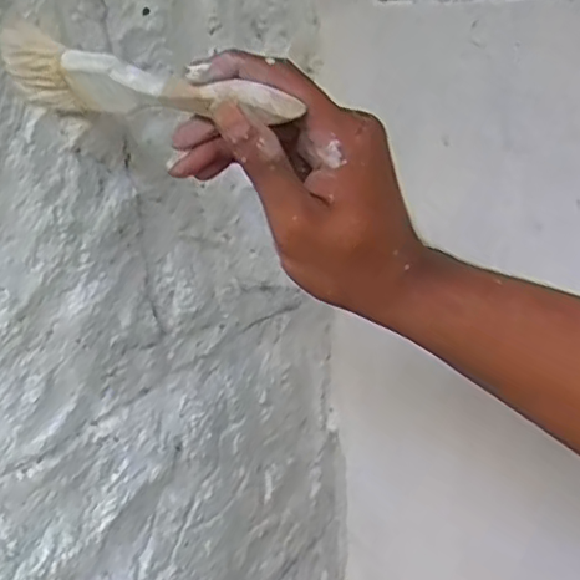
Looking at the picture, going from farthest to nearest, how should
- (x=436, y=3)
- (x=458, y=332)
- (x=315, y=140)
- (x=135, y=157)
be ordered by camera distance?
(x=436, y=3) → (x=135, y=157) → (x=458, y=332) → (x=315, y=140)

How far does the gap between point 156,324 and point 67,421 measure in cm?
9.2

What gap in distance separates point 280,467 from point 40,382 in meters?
0.309

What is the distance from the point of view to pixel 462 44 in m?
0.504

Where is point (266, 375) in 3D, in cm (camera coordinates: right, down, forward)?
(-2.1, 7.7, 62.5)

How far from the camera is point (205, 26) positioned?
1.593ft

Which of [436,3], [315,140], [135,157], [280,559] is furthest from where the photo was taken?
[280,559]

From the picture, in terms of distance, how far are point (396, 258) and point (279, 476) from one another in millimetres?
379

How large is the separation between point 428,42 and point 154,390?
328 mm

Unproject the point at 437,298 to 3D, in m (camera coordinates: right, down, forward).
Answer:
(0.077, 0.004, 0.365)

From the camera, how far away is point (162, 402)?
526mm

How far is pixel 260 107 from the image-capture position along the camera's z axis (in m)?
0.326

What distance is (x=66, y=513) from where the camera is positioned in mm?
470

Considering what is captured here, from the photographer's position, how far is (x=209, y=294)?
53.5cm

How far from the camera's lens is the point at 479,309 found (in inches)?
14.37

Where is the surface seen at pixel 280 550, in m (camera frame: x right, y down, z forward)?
(-0.010, 0.265, 0.703)

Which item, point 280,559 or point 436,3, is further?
point 280,559

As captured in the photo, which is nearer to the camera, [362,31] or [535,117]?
[535,117]

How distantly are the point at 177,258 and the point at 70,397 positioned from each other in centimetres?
12.5

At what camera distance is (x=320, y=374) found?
0.701 meters

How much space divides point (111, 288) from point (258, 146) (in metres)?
0.175

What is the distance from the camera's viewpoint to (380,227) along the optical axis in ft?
1.132

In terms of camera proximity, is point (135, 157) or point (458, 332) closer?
point (458, 332)
